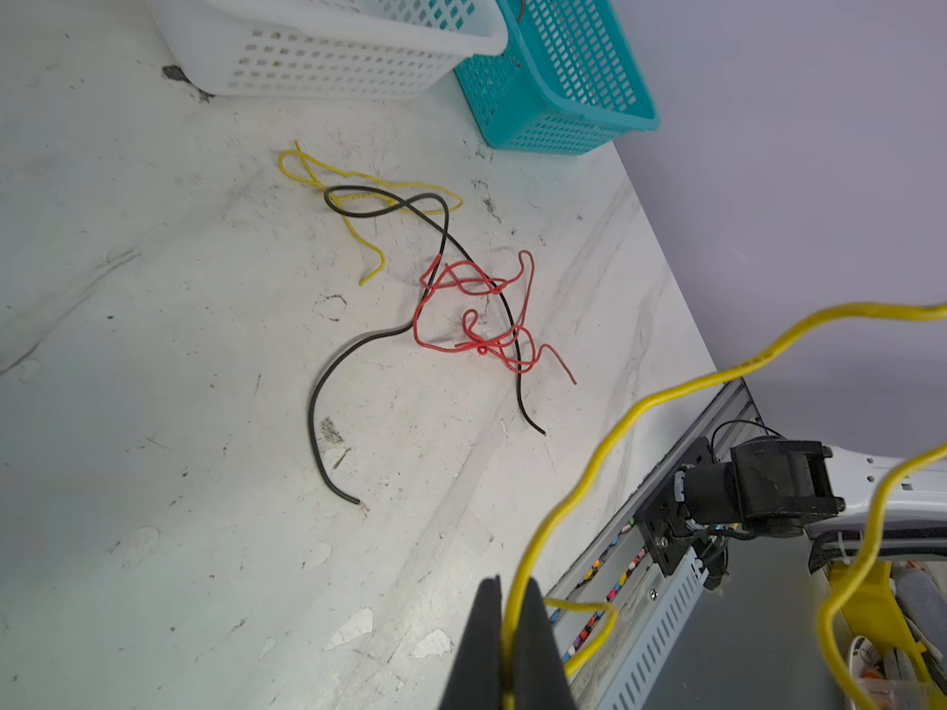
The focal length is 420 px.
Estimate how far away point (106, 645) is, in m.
0.189
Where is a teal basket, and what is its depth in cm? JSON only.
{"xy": [539, 117], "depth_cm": 41.1}
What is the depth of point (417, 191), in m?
0.386
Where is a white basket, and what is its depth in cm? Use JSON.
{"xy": [249, 48], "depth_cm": 25.1}
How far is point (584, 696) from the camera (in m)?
0.338
